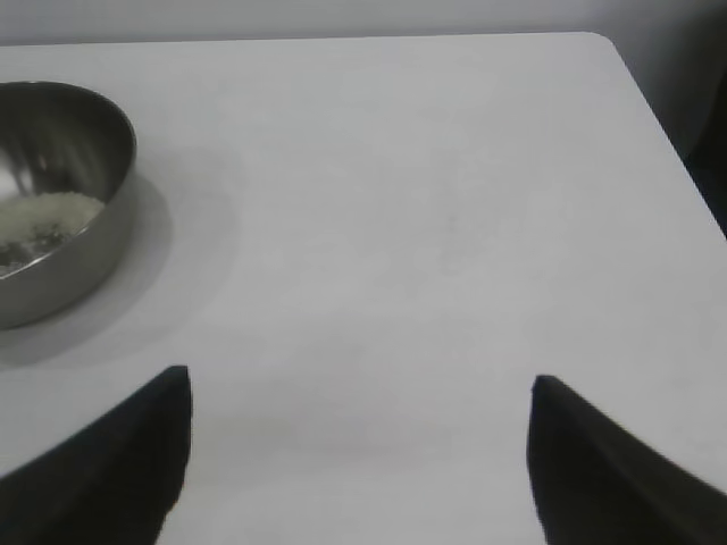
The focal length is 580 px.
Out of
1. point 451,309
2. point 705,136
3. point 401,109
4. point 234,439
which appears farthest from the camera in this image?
point 705,136

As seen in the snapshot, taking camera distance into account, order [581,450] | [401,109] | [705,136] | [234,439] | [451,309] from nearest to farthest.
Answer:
[581,450]
[234,439]
[451,309]
[401,109]
[705,136]

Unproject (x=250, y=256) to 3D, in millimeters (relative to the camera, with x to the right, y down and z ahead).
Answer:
(-78, -3, 391)

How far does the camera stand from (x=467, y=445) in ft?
1.003

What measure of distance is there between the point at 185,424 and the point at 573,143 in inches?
16.54

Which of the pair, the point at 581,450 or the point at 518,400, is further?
the point at 518,400

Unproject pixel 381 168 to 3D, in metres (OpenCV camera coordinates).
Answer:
(0.011, -0.070, 0.446)

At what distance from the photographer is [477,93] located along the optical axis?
0.510 meters

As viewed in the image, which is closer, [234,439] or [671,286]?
[234,439]

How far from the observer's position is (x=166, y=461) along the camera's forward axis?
0.106 m

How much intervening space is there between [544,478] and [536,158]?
0.375 metres

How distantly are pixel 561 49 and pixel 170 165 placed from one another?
1.221 ft

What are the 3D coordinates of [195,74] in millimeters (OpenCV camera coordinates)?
(-155, -168, 530)

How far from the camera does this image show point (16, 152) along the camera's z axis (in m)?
0.405

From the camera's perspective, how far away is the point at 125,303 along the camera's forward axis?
0.366 m

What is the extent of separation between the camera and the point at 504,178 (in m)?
0.438

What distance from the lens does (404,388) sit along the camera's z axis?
1.072 ft

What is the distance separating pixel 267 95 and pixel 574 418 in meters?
0.458

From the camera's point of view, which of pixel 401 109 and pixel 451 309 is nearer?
pixel 451 309

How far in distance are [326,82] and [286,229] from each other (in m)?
0.181

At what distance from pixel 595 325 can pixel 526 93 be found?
24.0 cm

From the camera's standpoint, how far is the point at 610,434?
0.315ft

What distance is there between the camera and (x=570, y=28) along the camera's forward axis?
598 millimetres
